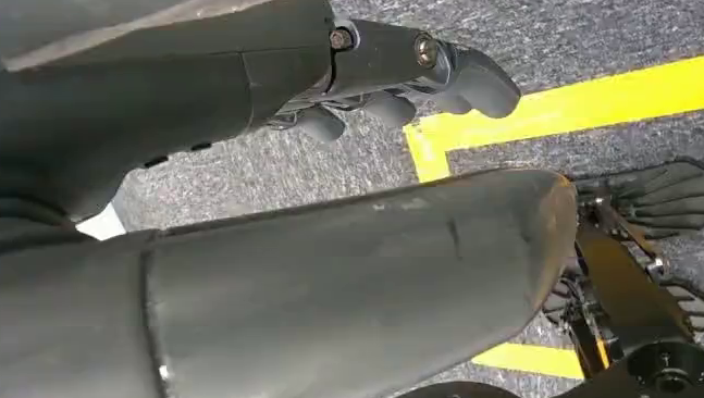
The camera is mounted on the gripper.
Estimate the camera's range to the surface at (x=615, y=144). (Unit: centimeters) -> Roughly 48.9 cm.
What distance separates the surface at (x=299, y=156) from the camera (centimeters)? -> 79.6 cm.
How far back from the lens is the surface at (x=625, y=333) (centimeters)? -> Its depth is about 28.4 cm.
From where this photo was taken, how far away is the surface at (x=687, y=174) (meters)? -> It's about 0.451 m away.
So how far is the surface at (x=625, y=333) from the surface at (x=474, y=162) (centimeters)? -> They're about 34.5 cm apart.
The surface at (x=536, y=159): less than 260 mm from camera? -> no
